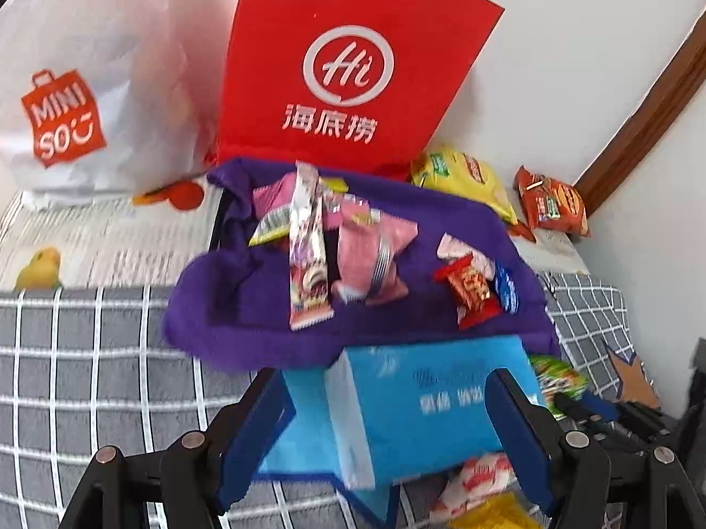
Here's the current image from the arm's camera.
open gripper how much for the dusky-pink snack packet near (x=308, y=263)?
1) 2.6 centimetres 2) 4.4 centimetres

1

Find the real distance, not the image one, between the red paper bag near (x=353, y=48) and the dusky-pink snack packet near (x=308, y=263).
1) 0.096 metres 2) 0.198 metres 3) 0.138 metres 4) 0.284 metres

2

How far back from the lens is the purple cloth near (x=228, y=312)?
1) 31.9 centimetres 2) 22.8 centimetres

2

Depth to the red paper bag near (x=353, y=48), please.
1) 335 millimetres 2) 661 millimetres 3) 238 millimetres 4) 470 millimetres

3

